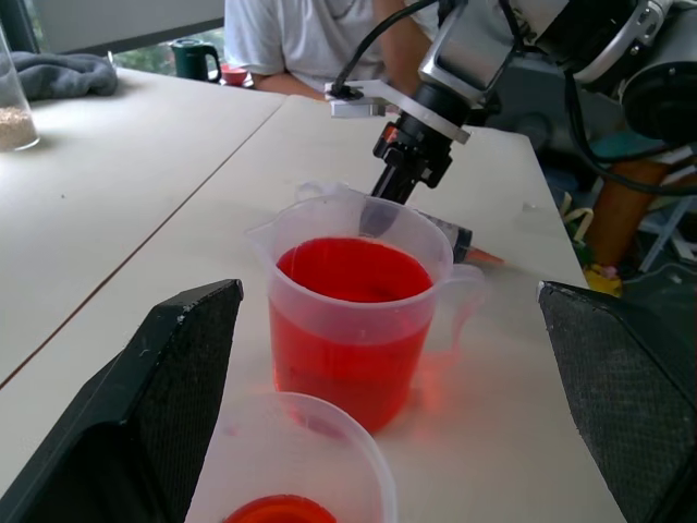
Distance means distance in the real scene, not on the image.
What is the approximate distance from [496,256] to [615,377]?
1.083ft

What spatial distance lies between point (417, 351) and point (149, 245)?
24.1cm

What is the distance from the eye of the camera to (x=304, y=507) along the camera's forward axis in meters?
0.188

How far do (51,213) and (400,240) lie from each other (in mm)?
315

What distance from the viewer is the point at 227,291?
0.313 ft

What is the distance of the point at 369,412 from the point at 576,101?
0.805 feet

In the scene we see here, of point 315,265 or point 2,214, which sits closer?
point 315,265

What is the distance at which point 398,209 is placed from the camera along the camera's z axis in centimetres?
23.8

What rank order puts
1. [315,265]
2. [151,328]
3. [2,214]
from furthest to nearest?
[2,214]
[315,265]
[151,328]

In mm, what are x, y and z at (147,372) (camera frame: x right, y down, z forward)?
(-29, 16, 62)

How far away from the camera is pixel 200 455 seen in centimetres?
7.8

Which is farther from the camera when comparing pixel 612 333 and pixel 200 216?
pixel 200 216

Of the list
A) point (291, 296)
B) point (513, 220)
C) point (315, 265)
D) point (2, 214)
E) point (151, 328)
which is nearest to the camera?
point (151, 328)

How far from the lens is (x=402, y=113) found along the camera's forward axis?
303mm

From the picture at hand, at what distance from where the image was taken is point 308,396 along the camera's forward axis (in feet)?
0.708

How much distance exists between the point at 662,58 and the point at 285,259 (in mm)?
253

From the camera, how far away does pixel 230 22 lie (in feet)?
2.992

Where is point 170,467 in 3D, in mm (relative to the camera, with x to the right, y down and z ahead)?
(-28, 32, 65)

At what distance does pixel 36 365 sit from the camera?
0.248 meters

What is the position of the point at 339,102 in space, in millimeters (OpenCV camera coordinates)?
(-7, -113, 301)

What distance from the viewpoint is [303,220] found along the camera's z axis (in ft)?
0.780

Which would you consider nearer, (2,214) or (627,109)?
(627,109)

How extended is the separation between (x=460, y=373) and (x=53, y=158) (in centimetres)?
45.3
